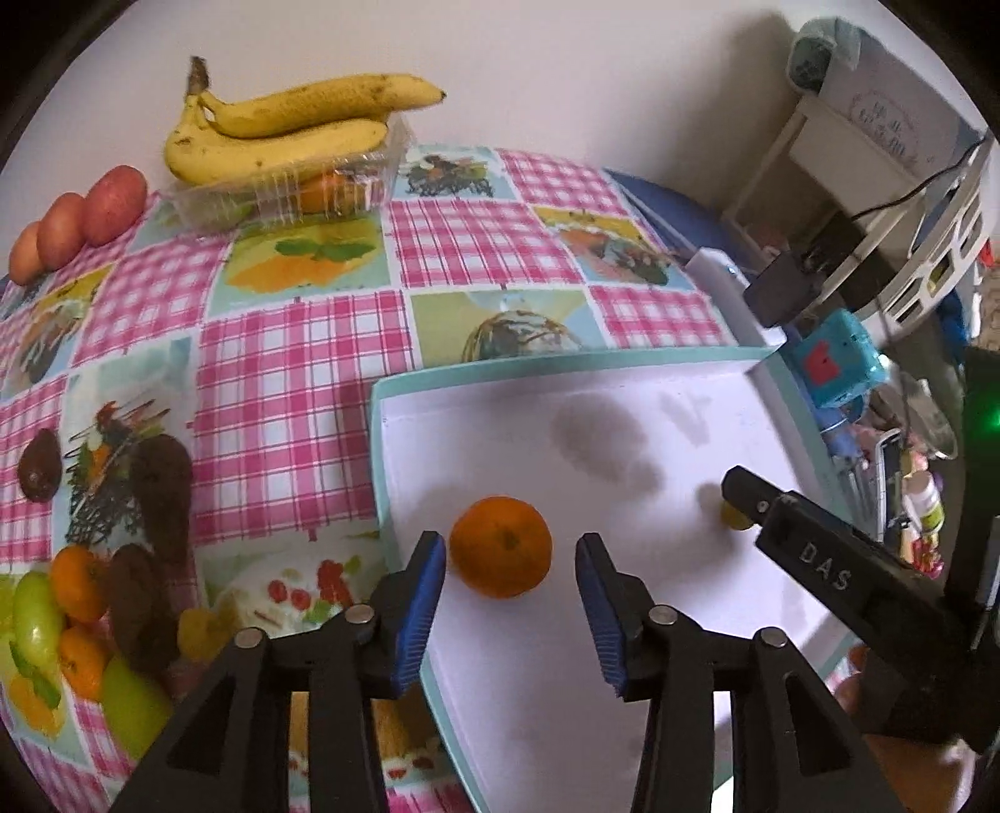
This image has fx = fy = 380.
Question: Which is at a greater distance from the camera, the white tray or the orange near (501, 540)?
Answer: the white tray

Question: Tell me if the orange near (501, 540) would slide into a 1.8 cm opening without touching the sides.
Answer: no

